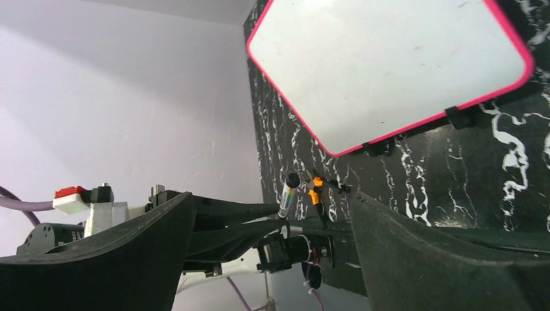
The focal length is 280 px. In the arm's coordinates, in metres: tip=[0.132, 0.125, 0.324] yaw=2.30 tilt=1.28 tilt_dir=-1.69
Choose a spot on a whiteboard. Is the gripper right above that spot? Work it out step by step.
Whiteboard: at (369, 63)
Where the gripper would land: (548, 163)
Gap right in the picture ~ -0.160 m
Gap up in the picture ~ 0.129 m
Picture right, in the arm's axes = (cos(yaw), sin(yaw)) = (cos(2.30), sin(2.30)) = (-0.666, 0.746)
Picture up, in the arm's axes = (-sin(yaw), cos(yaw)) = (-0.746, -0.666)
Move = gap right * picture right + gap up * picture up = -0.160 * (-0.666, 0.746) + 0.129 * (-0.746, -0.666) = (0.010, -0.205) m
Target = tip + move = (0.132, 0.125) + (0.010, -0.205) = (0.142, -0.080) m
Distance to move = sqrt(0.010**2 + (-0.205)**2) = 0.205 m
Lined up (within 0.02 m)? 0.205 >= 0.02, so no
